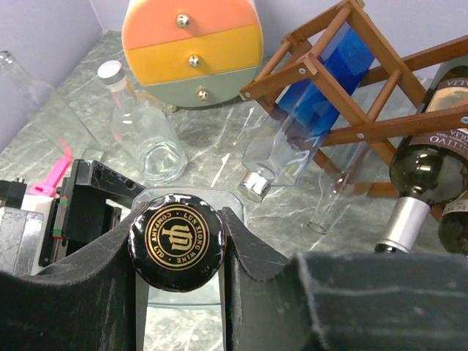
**Question:** In this image, which is closer: the rack seen at x=302, y=67 or the dark bottle seen at x=177, y=239?
**Answer:** dark bottle

**Question:** the dark bottle seen at x=177, y=239 broader than 1 cm
**Answer:** Yes

**Question:** Find the distance between the blue bottle seen at x=285, y=144 and the camera. (in cm)
**Answer:** 37

